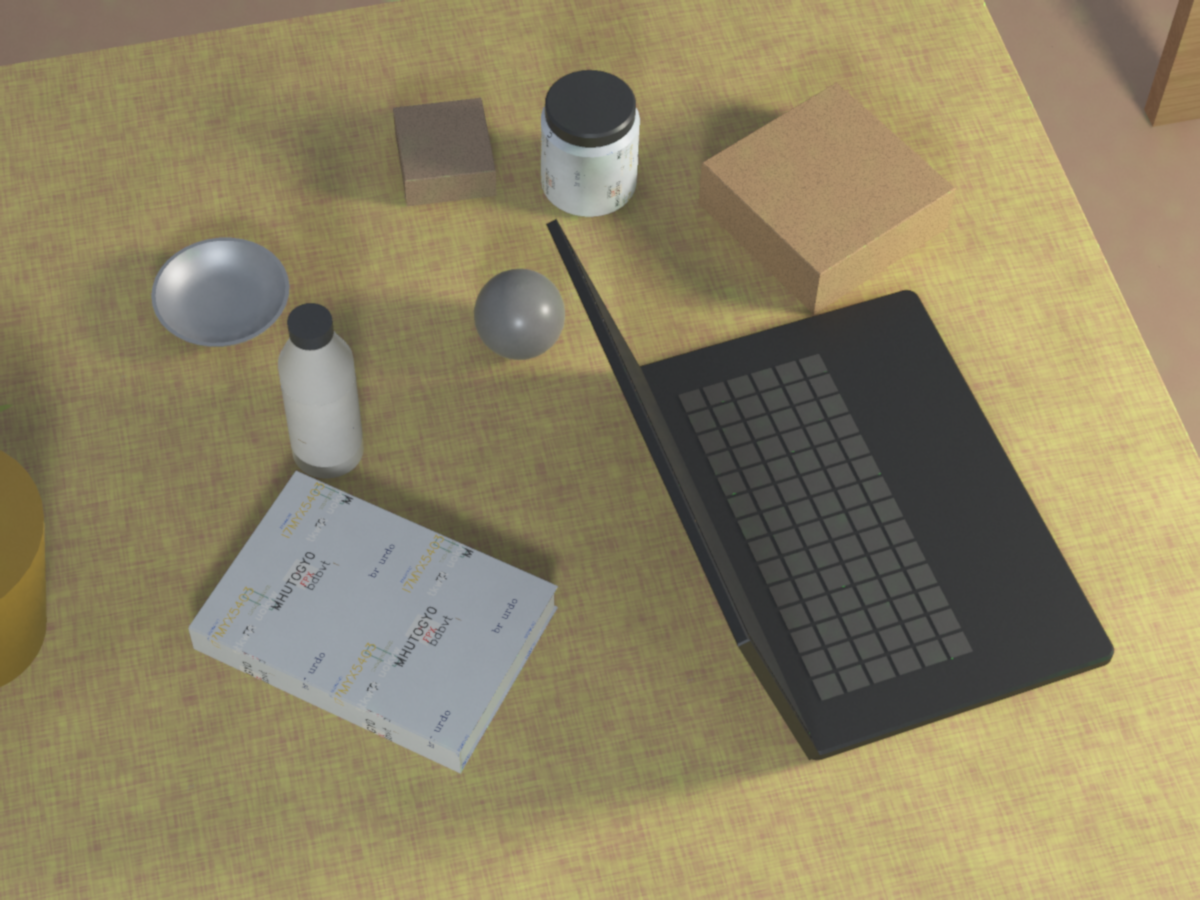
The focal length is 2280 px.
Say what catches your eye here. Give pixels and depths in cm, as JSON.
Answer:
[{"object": "jar", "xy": [589, 143], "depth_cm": 168.7}, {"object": "bowl", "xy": [220, 292], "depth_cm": 170.7}]

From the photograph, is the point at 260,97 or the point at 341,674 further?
the point at 260,97

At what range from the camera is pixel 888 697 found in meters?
1.520

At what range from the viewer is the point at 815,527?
62.66 inches

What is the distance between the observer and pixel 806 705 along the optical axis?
4.972ft

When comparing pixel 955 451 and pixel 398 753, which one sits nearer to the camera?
pixel 398 753

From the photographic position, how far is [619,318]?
5.597ft

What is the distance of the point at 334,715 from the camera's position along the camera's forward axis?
1.518 meters

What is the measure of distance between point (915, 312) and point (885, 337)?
3.4 cm

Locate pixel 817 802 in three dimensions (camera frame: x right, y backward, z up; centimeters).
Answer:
(14.2, -149.0, -23.0)

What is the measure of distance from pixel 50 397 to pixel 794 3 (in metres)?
0.692

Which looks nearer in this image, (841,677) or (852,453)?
(841,677)

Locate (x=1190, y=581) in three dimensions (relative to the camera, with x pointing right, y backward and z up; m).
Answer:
(0.411, -1.588, -0.092)

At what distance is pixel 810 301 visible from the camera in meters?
1.704

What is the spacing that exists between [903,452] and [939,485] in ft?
0.119

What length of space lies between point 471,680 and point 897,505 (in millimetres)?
330

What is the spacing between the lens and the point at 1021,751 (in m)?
1.513

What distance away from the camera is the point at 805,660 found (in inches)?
60.35
